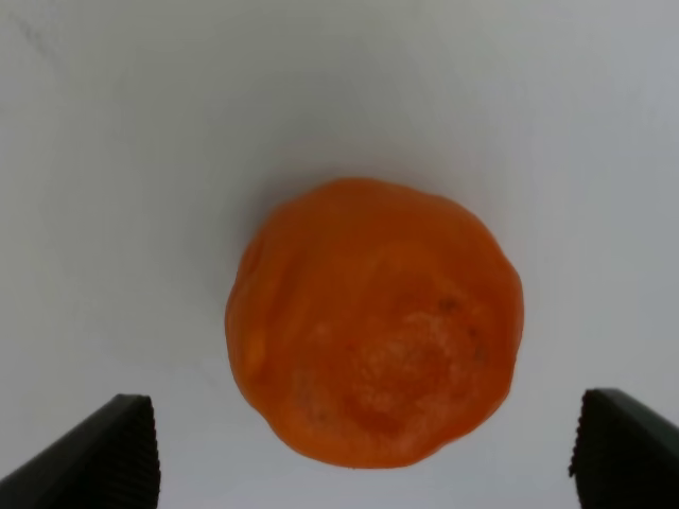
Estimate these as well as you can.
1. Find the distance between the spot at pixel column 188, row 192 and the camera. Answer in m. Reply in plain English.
From where the picture was taken, the spot at pixel column 188, row 192 is about 0.190 meters away.
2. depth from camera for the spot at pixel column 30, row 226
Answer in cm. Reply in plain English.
The spot at pixel column 30, row 226 sits 19.3 centimeters from the camera.
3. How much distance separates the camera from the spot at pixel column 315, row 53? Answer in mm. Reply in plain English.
The z-distance from the camera to the spot at pixel column 315, row 53 is 179 millimeters.
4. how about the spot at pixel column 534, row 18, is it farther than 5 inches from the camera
yes
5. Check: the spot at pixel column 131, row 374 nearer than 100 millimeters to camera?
no
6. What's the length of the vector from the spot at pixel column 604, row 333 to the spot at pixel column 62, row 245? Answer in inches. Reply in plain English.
A string stretched from the spot at pixel column 604, row 333 to the spot at pixel column 62, row 245 would measure 6.8 inches.
